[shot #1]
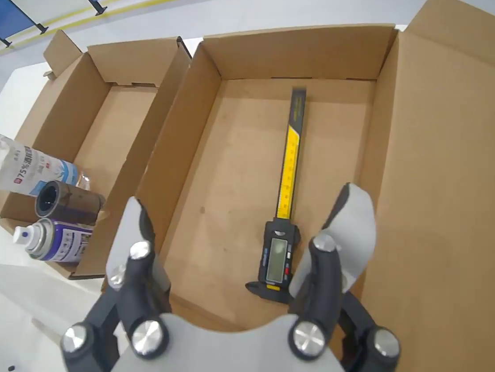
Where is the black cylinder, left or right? left
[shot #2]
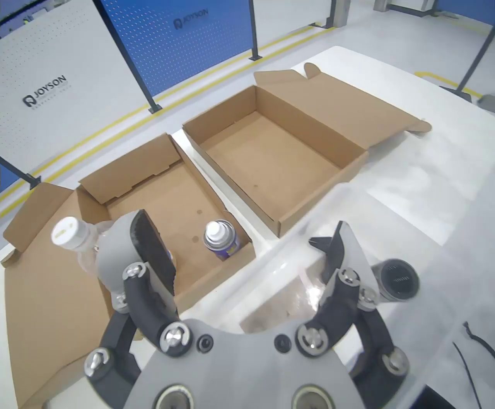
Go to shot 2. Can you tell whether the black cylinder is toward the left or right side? right
